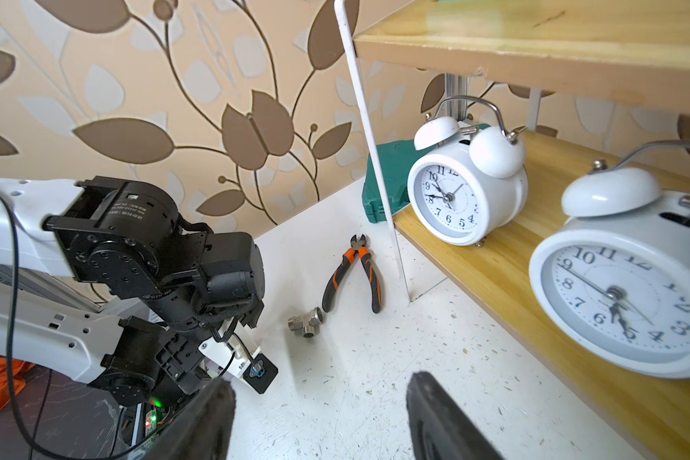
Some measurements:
When rendering a z-buffer whose values increase with distance from the camera, which has the larger value, the metal fitting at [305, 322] or the round white twin-bell alarm clock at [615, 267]? the metal fitting
Seen from behind a backlit sign showing this photo, does the round white twin-bell alarm clock appear to the right or left of the metal fitting? left
Which way could the metal fitting slide in the image and risk hitting the round white twin-bell alarm clock, left or right? right
Dragging both straight at the camera, does the round white twin-bell alarm clock reach it after the metal fitting? no
